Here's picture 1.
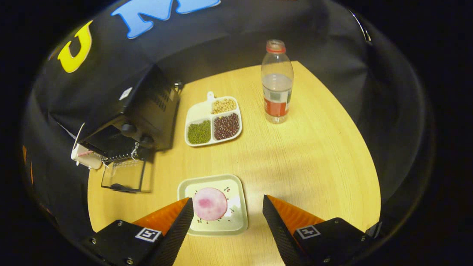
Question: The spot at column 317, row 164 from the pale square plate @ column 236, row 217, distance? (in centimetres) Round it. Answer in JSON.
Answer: {"value_cm": 21}

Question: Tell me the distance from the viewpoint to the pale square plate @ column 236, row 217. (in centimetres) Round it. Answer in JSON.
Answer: {"value_cm": 22}

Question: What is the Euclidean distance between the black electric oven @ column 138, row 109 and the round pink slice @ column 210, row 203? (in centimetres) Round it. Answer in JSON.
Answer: {"value_cm": 28}

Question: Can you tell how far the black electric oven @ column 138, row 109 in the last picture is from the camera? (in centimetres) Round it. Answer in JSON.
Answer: {"value_cm": 24}

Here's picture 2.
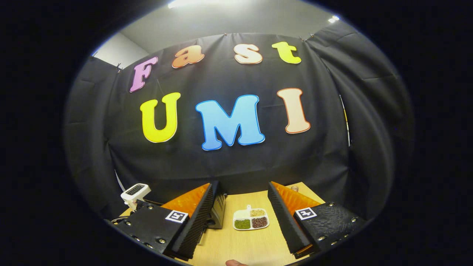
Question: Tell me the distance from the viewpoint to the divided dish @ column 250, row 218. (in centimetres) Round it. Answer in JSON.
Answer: {"value_cm": 40}

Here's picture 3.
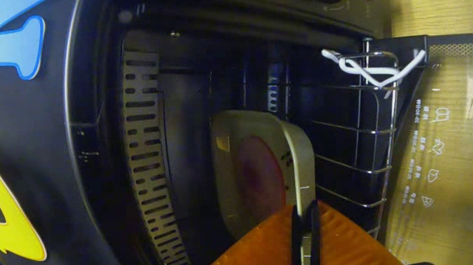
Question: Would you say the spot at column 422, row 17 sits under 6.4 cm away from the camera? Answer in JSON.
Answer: {"value": false}

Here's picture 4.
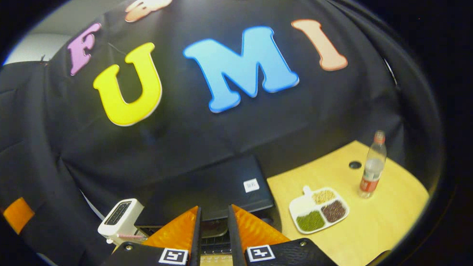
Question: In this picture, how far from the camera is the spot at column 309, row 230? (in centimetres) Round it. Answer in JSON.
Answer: {"value_cm": 28}

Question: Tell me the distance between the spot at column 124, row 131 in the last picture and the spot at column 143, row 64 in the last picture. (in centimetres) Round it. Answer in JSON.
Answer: {"value_cm": 29}

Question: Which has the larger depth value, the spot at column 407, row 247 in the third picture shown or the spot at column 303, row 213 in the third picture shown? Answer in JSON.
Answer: {"value": "spot at column 407, row 247 in the third picture shown"}

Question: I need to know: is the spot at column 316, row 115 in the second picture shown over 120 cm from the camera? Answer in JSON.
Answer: {"value": false}

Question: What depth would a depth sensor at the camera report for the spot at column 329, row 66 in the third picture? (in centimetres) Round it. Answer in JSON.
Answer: {"value_cm": 15}

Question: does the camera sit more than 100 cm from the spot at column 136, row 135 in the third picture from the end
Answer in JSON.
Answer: {"value": false}

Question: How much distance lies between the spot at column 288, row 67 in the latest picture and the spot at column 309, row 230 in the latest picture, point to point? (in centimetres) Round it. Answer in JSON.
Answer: {"value_cm": 55}

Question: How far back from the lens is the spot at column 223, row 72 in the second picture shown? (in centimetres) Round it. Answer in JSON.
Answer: {"value_cm": 56}

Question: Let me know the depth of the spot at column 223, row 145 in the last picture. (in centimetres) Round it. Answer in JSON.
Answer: {"value_cm": 52}

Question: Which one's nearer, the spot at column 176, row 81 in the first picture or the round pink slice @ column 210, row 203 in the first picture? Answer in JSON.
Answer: {"value": "round pink slice @ column 210, row 203 in the first picture"}

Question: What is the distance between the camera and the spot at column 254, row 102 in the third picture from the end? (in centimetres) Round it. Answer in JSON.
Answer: {"value_cm": 58}

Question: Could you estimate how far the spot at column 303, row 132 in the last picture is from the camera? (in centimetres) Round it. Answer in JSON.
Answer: {"value_cm": 53}

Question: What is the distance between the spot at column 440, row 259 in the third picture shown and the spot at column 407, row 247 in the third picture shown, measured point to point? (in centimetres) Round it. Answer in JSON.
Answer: {"value_cm": 4}

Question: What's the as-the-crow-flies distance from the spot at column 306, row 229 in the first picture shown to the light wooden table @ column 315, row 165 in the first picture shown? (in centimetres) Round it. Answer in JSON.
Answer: {"value_cm": 22}

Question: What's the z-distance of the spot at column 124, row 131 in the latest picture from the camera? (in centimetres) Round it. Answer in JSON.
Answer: {"value_cm": 45}

